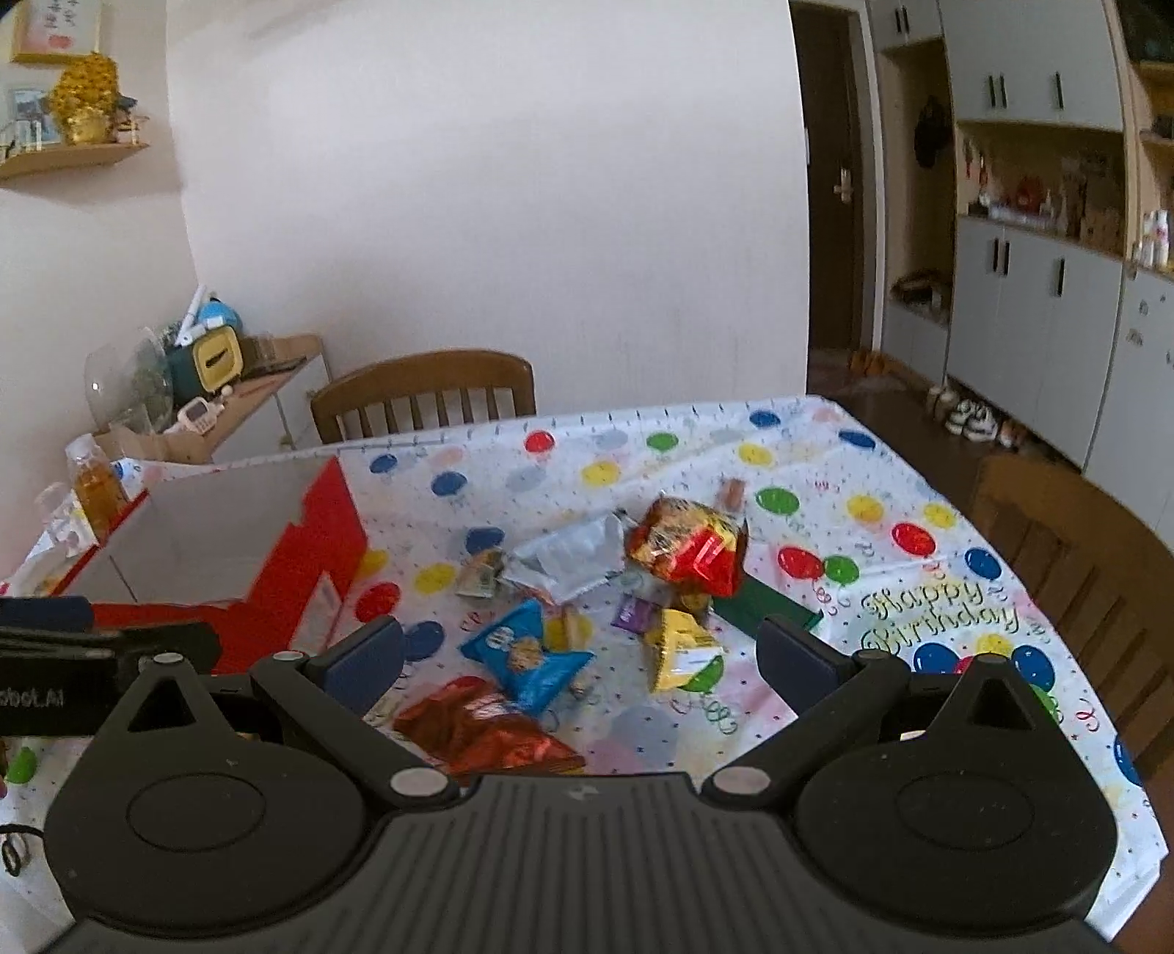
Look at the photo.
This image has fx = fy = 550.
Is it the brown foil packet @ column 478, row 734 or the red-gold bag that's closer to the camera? The brown foil packet
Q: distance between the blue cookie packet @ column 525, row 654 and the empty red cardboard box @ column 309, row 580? Approximately 0.193 meters
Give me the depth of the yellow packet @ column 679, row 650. Approximately 0.341 meters
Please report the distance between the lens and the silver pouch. Approximately 0.434 meters
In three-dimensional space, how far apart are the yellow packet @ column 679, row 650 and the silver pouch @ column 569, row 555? Approximately 0.129 meters
